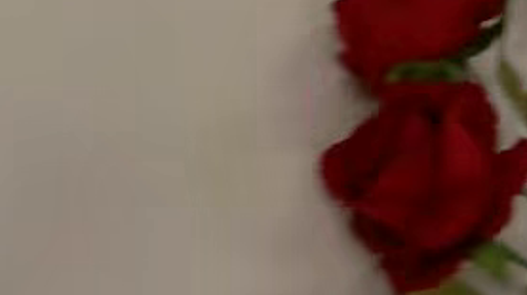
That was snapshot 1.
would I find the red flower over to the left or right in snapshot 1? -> Right
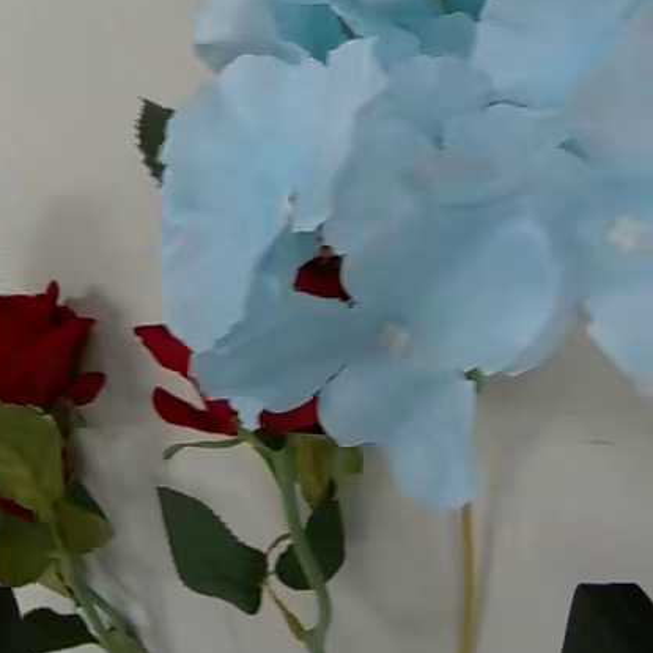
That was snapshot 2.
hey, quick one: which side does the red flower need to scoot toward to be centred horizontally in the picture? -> Right
